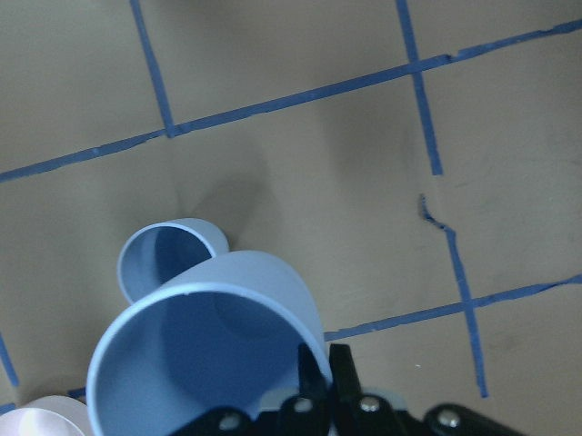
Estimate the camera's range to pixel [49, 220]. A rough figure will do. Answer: About 42 cm.
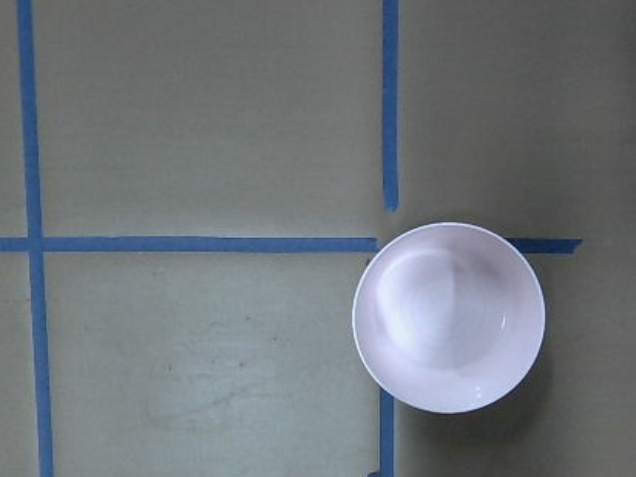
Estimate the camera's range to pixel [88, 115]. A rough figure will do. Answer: About 49 cm.
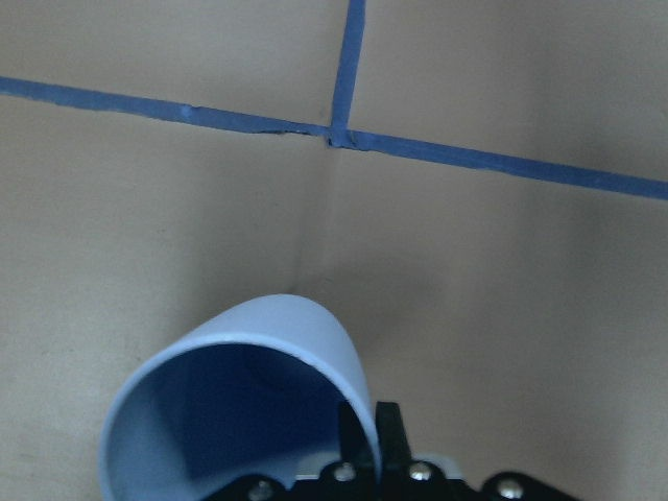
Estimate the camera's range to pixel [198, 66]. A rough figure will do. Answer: About 25 cm.
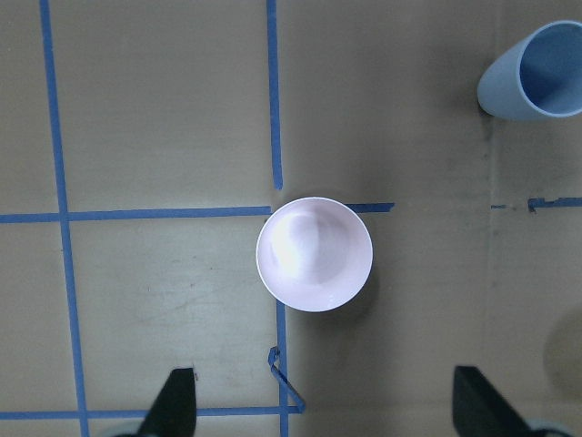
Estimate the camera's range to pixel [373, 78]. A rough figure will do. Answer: About 45 cm.
